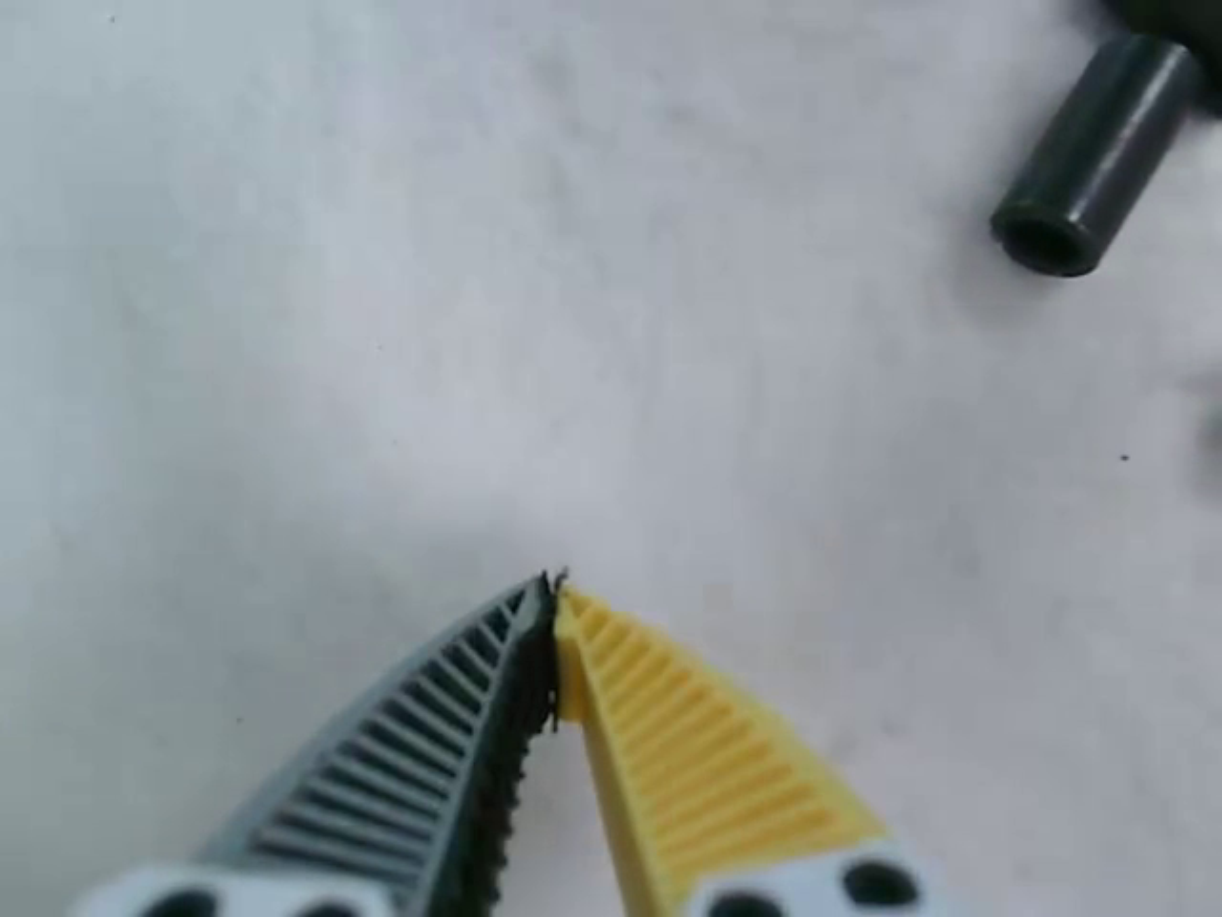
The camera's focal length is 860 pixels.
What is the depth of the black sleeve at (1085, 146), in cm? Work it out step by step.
Real size ≈ 1.7 cm
Opposite edges: (1050, 124), (1146, 183)
Apparent size = sqrt((1146 - 1050)^2 + (183 - 124)^2) = 113 px
Depth = focal length * real size / apparent size = 860 * 1.7 / 113 = 12.9 cm
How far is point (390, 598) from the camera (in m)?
0.144
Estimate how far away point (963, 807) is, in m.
0.130
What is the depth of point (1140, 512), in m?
0.135
